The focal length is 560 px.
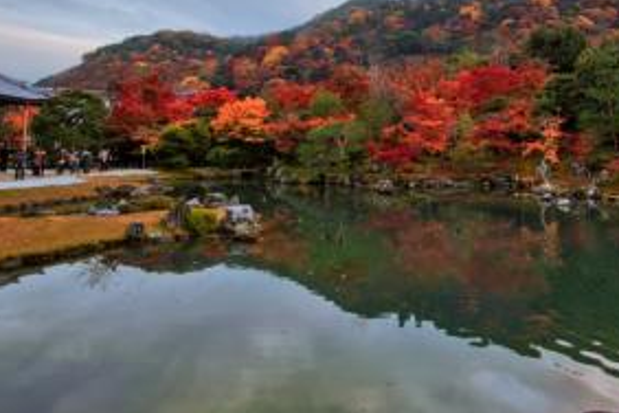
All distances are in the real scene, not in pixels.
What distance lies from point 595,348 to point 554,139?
79.0 ft

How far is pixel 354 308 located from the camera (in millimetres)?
10009

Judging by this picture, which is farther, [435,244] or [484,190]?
[484,190]

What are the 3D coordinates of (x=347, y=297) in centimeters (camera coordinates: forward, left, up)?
(1071, -71, -157)

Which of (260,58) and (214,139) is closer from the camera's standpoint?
(214,139)

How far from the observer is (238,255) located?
44.6 feet

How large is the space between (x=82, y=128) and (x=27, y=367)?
2930cm

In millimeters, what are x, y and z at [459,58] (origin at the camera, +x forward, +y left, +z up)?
(44094, -12245, 12264)

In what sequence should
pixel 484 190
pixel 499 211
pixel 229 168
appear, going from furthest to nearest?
pixel 229 168 → pixel 484 190 → pixel 499 211

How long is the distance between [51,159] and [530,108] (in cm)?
2730

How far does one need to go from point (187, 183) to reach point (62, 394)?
25.9 meters

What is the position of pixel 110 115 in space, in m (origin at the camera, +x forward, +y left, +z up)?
(35.26, 12.69, 6.03)

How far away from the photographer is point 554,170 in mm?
30061

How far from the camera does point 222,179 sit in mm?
34955

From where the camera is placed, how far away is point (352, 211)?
22937 mm

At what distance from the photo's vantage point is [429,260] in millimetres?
13899

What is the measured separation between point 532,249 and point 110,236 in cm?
1074

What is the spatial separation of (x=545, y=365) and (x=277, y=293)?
4.78m

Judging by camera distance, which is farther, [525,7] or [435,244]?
[525,7]

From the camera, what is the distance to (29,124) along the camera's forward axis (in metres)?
35.7

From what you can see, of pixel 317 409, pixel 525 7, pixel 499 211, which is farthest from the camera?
pixel 525 7

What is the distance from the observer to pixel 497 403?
653 cm

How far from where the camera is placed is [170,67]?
77.3 metres
